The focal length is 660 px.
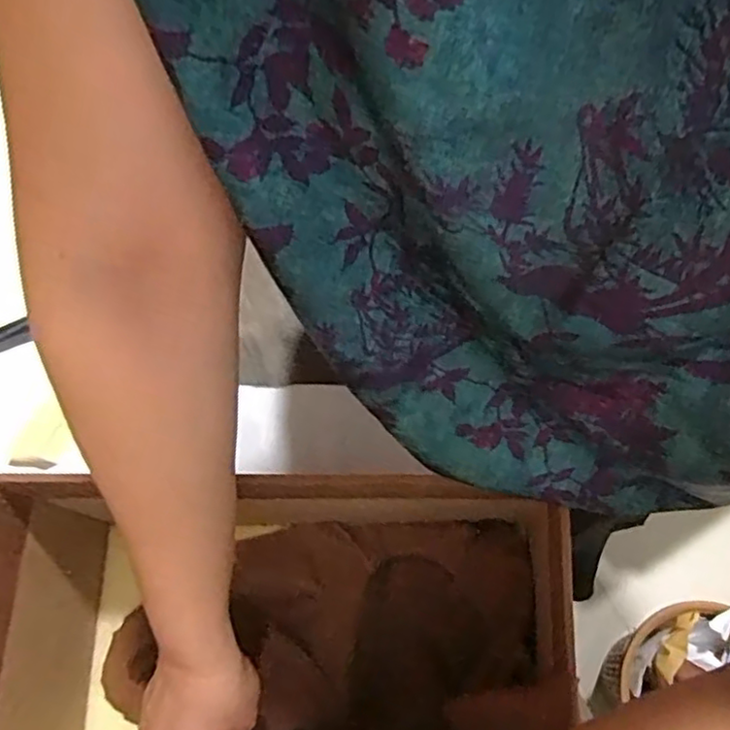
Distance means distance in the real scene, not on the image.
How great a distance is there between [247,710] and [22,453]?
33.4 centimetres

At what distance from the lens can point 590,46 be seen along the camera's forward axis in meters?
0.17

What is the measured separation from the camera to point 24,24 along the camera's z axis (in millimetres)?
233

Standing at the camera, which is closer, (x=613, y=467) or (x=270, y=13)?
(x=270, y=13)

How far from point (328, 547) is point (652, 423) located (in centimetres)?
31.9

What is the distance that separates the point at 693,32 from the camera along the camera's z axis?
0.16 meters

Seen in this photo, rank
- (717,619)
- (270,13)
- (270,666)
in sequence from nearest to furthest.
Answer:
1. (270,13)
2. (270,666)
3. (717,619)

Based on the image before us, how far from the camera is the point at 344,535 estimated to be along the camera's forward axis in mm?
520

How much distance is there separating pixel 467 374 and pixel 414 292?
0.186 ft

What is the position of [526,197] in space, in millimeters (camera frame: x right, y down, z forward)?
(50, -49, 201)

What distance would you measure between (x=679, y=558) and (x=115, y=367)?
1316 mm

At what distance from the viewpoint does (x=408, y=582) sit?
0.51 meters

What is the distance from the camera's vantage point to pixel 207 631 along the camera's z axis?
14.79 inches

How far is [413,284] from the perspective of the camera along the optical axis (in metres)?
0.30

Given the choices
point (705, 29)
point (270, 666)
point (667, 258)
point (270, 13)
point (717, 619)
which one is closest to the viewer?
point (705, 29)

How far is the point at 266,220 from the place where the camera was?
26.2 cm

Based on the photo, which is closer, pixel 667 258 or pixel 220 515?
pixel 667 258

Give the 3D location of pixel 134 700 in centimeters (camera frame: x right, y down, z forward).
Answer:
(-17.1, 25.5, 49.6)

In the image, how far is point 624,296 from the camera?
0.633 feet

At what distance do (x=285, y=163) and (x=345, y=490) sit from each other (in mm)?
240

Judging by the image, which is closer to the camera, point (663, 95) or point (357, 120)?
point (663, 95)

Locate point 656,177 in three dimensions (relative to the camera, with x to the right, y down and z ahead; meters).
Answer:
(0.079, -0.050, 0.175)

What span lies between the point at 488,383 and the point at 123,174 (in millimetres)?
185
